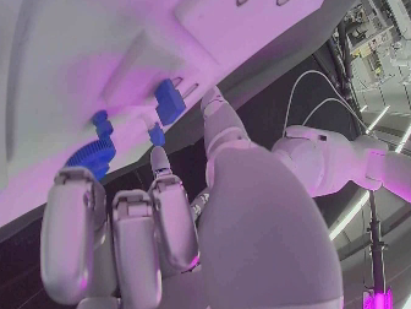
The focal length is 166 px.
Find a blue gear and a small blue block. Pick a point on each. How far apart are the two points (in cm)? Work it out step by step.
Blue gear: pixel (89, 155), depth ≈ 12.9 cm
Small blue block: pixel (170, 101), depth ≈ 11.8 cm
Offset across the image ≈ 8.6 cm
Depth offset = 12.9 - 11.8 = 1.1 cm
Straight-line distance = sqrt(offset across the image^2 + depth offset^2) = sqrt(8.6^2 + 1.1^2) = 8.7 cm
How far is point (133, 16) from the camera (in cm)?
5.6
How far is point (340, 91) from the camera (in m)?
0.468
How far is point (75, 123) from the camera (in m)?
0.091
